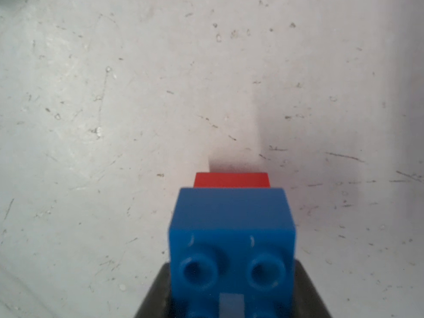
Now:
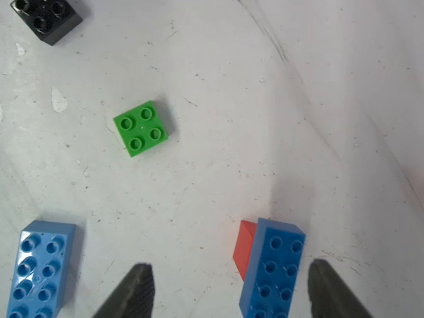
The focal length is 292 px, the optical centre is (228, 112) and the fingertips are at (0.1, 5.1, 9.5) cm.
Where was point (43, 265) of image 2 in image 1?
out of view
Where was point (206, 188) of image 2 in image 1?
[149, 68]
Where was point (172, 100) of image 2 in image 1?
out of view
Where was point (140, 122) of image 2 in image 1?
out of view
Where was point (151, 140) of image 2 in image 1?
out of view
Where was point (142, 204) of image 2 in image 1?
[33, 105]
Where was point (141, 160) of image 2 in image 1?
[5, 18]
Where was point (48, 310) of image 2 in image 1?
out of view
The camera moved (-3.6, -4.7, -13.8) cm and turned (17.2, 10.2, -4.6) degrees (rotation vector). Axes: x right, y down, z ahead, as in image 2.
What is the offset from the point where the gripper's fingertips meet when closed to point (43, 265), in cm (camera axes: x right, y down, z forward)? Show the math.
Match in image 1: out of view, so can't triangulate
Estimated depth ~ 21.0 cm
Right of the camera ~ -13.3 cm
Down from the camera ~ 10.3 cm
Offset = (right, down, depth) - fingertips = (-13.3, 10.3, 21.0) - (0.1, 5.1, 9.5) = (-13.4, 5.2, 11.5) cm
Would closing now pinch that exact spot? no
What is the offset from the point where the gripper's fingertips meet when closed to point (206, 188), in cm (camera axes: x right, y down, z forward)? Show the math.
Match in image 1: (149, 68)
Lens distortion: small
With the camera's turn undone = (149, 68) rotated by (-17.2, -10.2, 4.6) degrees = (90, 148)
Shift in x = 90 - 206 = -116 px
Pixels from centre = 90 - 228 = -138 px
Depth = (focal length * move right - pixels from centre * move ahead) / shift = (292 * (-3.6) - (-138) * (-13.8)) / (-116) = (-1051.2 - 1904.4) / (-116) = -2955.6 / (-116) = 25.5 cm
Right of the camera ~ -1.9 cm
Down from the camera ~ 6.2 cm
Offset = (right, down, depth) - fingertips = (-1.9, 6.2, 25.5) - (0.1, 5.1, 9.5) = (-2.0, 1.1, 16.0) cm
Would closing now pinch that exact spot? no
